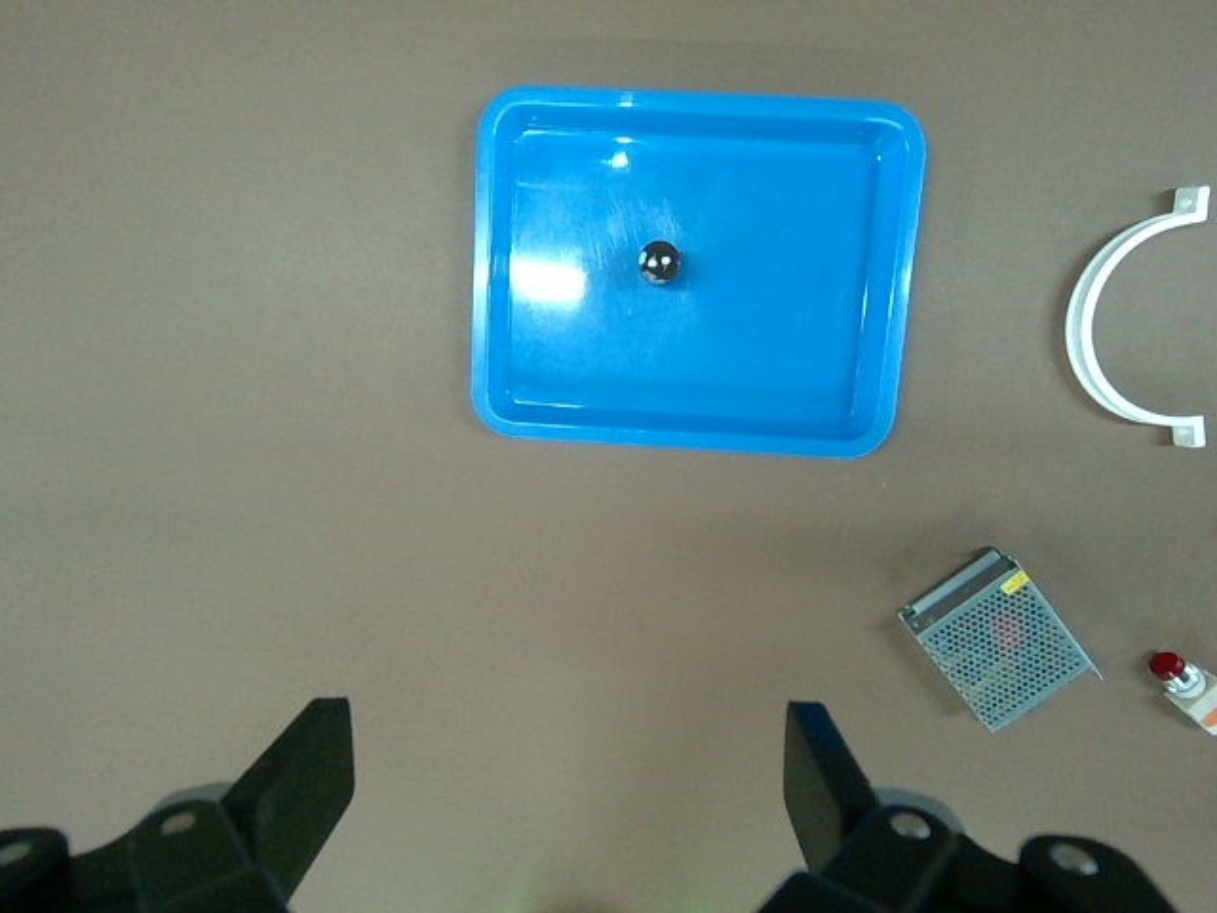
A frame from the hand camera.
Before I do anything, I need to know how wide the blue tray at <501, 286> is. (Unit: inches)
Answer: Just about 13.2 in.
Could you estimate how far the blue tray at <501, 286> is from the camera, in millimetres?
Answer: It's 585 mm away.
